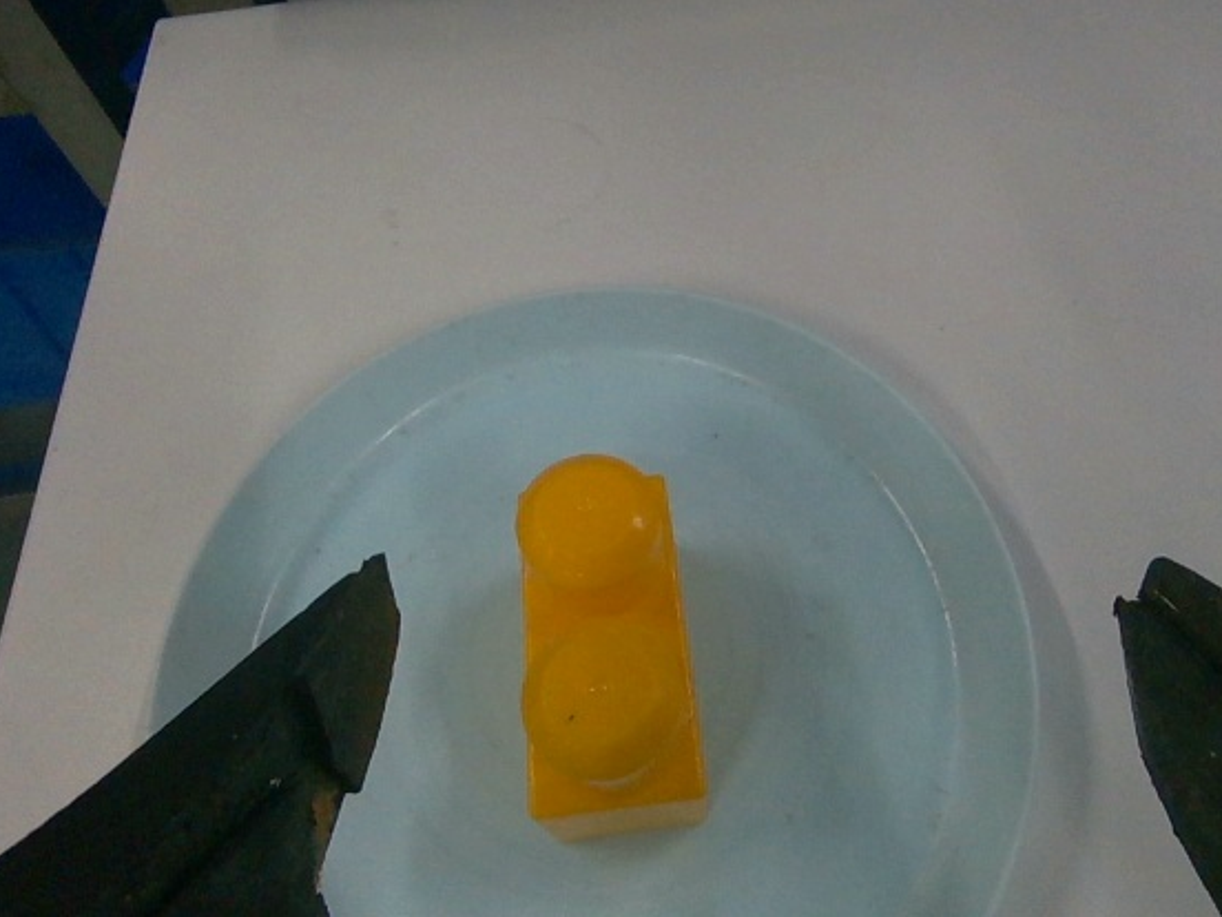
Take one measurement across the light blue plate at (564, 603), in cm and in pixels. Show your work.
True span ≈ 18.3 cm
Edges: (182, 603), (1023, 603)
Apparent span = 1023 - 182 = 841 px
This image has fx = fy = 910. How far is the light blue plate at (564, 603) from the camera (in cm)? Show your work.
Depth = focal length * true span / apparent span = 910 * 18.3 / 841 = 19.8 cm
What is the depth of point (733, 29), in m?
0.34
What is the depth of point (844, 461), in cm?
22.3
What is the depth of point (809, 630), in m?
0.20
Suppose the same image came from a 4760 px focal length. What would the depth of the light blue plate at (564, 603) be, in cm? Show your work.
Depth = focal length * true span / apparent span = 4760 * 18.3 / 841 = 103.6 cm
